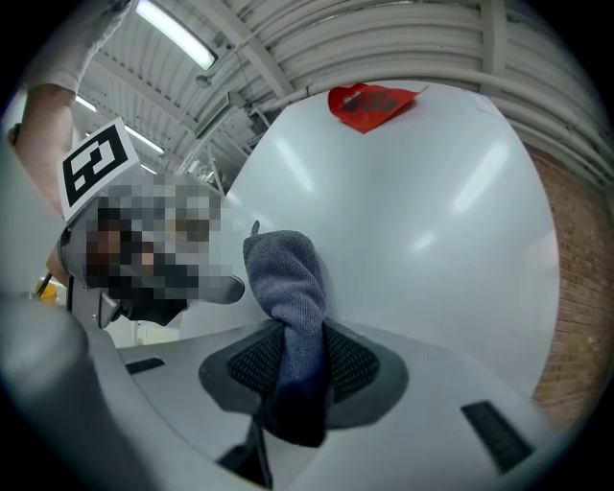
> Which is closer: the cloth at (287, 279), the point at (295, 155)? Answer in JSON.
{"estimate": "cloth at (287, 279)"}
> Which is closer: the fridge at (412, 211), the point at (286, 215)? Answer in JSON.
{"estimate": "fridge at (412, 211)"}
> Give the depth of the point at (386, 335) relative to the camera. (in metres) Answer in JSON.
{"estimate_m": 0.103}
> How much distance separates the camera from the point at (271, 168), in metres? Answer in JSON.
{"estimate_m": 0.228}
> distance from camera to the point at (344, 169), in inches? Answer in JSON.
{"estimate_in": 6.2}
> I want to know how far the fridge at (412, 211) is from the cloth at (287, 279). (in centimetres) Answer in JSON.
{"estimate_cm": 12.3}
